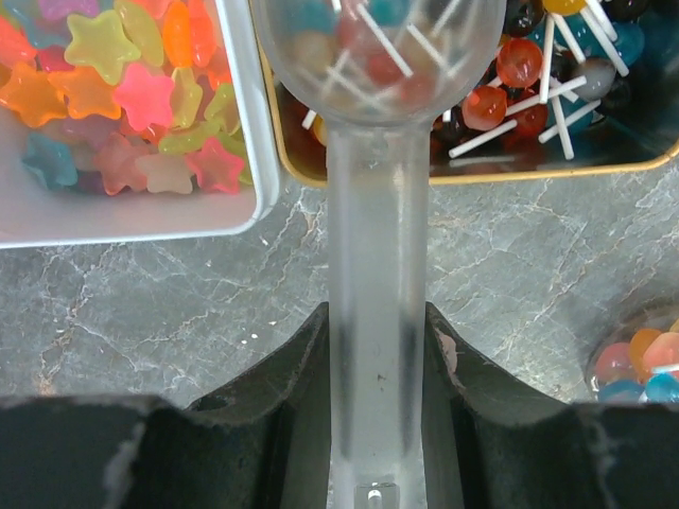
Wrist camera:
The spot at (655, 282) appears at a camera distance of 19.4 cm.
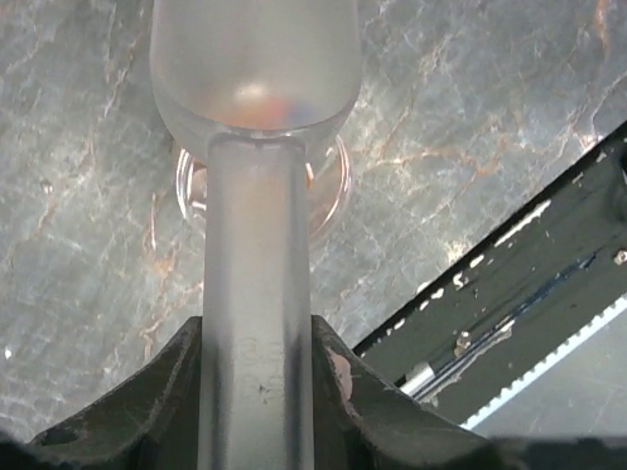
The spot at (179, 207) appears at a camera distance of 30.5 cm.
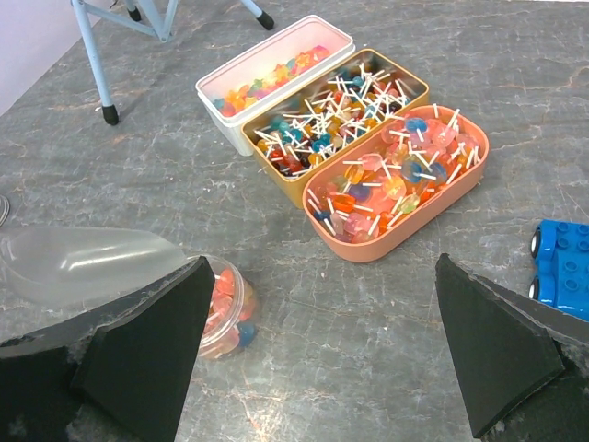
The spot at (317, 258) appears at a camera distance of 40.0 cm.
